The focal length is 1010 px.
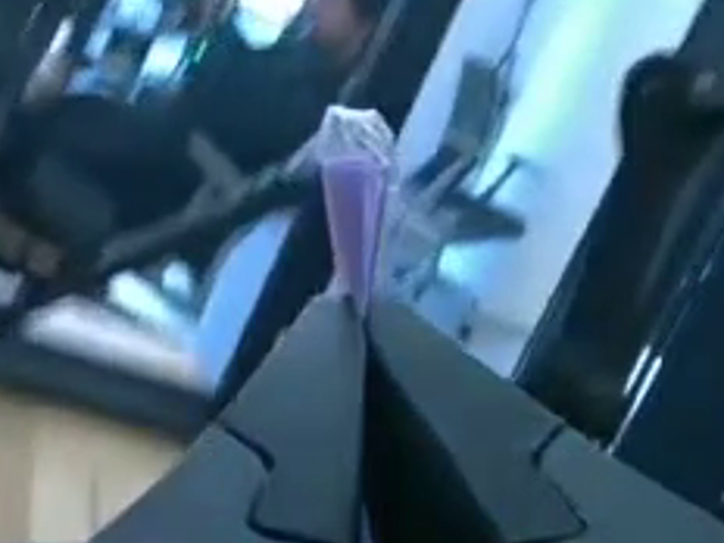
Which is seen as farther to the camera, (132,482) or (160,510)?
(132,482)

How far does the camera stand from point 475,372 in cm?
8.8

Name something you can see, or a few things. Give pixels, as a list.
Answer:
- thin lavender utensil (354, 191)

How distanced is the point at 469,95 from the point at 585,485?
3.991 m

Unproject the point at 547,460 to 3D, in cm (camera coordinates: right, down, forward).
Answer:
(1.2, 1.3, 7.2)

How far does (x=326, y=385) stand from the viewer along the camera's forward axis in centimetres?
8.4

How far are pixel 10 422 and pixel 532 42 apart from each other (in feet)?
11.373

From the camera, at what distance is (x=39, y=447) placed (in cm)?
68.2

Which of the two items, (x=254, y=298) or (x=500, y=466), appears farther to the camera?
(x=254, y=298)

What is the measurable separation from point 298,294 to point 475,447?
68.5 centimetres

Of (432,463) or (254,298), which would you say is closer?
(432,463)

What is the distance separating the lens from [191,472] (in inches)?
2.71

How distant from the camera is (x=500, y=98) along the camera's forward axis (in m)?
3.948

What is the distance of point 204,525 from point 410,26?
0.639 meters

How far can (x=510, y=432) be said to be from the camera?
77 mm

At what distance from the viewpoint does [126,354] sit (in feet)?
2.764

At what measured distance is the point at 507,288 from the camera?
13.213 ft

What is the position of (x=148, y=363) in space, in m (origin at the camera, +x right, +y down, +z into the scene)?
(-0.181, 0.077, 0.849)
